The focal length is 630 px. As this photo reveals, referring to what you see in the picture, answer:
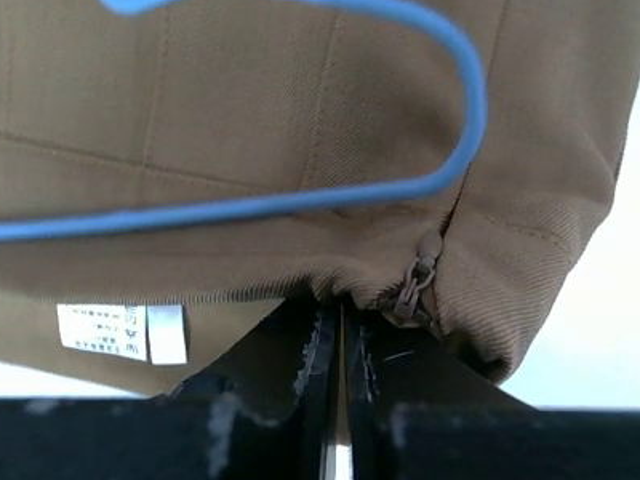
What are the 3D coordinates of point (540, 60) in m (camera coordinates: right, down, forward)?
(0.061, -0.050, 0.174)

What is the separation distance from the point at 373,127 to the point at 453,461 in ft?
0.517

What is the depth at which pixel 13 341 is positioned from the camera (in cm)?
22.8

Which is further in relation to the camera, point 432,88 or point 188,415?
point 432,88

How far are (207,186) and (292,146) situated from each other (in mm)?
29

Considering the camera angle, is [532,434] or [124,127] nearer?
[532,434]

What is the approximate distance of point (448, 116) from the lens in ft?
0.595

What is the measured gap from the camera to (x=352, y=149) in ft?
0.617

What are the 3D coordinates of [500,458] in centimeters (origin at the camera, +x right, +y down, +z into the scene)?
(1.0, 1.2, 3.5)

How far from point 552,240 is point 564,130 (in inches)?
1.29

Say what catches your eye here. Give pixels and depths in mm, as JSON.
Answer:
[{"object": "small white label", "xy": [124, 330], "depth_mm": 206}]

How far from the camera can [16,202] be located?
0.684 feet

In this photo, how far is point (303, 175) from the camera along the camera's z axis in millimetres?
191

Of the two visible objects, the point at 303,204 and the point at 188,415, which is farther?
the point at 303,204

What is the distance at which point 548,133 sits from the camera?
0.177m

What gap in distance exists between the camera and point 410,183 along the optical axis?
0.183 metres

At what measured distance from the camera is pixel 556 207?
0.174 meters

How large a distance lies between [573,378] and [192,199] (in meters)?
0.141
